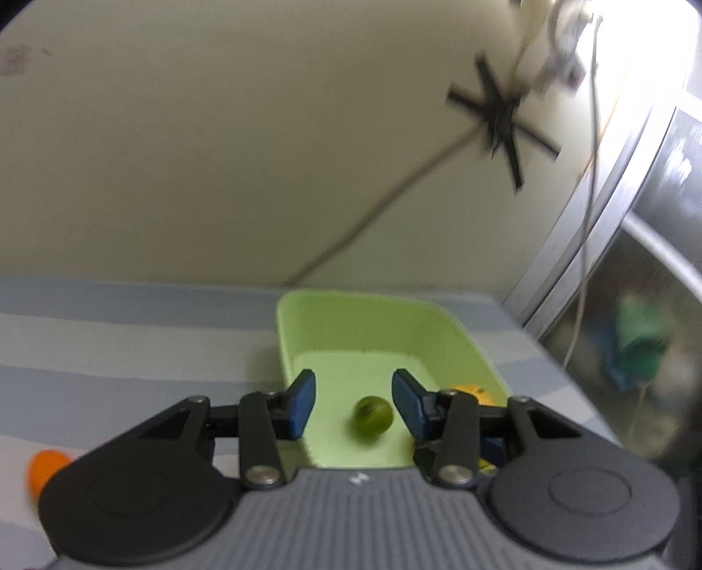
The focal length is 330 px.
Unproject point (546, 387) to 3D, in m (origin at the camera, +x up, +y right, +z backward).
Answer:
(-0.113, 0.247, -0.371)

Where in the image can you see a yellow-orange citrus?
(473, 390)

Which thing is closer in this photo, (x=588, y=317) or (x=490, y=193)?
(x=490, y=193)

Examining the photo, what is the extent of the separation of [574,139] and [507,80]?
0.192 metres

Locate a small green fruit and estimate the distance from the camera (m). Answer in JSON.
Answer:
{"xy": [372, 416], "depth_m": 0.225}

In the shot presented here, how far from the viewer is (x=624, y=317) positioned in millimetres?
443

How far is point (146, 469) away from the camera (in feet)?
0.173

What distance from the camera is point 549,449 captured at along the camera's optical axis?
6.2cm

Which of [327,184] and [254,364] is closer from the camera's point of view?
[254,364]

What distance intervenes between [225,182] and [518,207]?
1.315 feet

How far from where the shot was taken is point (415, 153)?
320 mm

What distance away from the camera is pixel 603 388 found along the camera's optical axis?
473 mm

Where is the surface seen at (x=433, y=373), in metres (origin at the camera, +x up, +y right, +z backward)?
(-0.071, 0.074, -0.314)

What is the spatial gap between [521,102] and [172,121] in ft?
1.237

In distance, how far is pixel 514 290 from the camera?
1.917 feet

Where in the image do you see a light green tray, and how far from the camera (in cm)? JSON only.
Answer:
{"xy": [386, 324], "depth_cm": 31.0}

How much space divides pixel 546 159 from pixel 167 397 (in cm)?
53.4

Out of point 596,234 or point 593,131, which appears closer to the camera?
point 593,131

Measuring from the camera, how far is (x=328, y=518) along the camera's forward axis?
4.9cm

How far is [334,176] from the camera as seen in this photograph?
30.5cm
